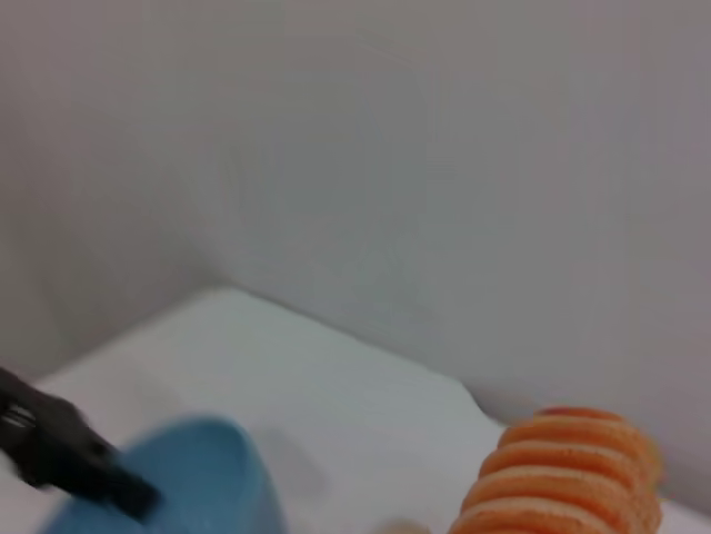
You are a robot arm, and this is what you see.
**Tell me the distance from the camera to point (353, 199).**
21.2 in

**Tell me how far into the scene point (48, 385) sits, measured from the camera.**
26.3 in

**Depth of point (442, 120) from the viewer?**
17.1 in

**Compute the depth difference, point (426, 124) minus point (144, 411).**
-6.1 in

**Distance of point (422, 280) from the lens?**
20.7 in

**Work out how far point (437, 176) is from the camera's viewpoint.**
18.2 in

